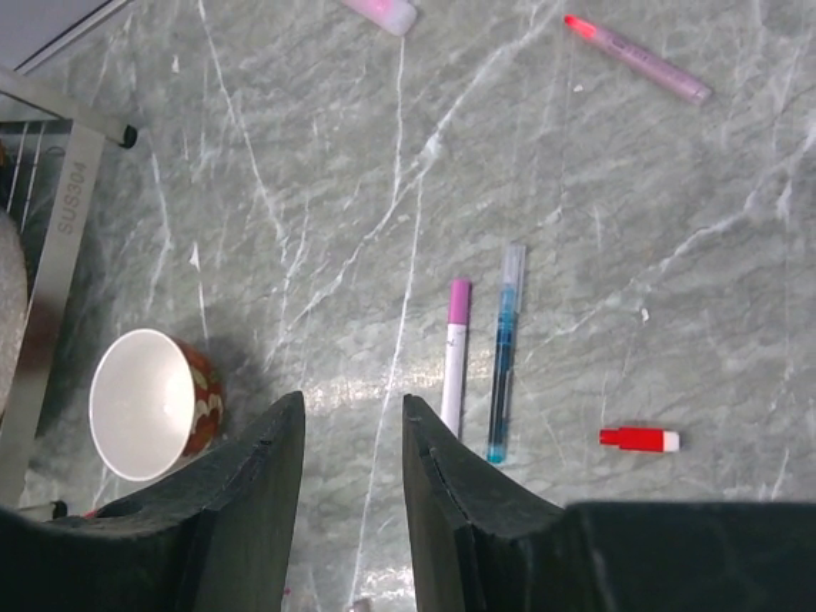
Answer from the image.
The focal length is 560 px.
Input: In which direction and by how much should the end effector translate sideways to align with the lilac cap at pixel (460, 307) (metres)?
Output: Right by 0.064 m.
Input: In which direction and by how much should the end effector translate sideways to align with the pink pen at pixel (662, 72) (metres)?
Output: Right by 0.178 m.
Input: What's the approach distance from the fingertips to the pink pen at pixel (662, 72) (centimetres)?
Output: Roughly 25.6 cm.
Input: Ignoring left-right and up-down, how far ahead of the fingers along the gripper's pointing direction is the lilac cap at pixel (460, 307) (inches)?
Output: Roughly 6.9 in.
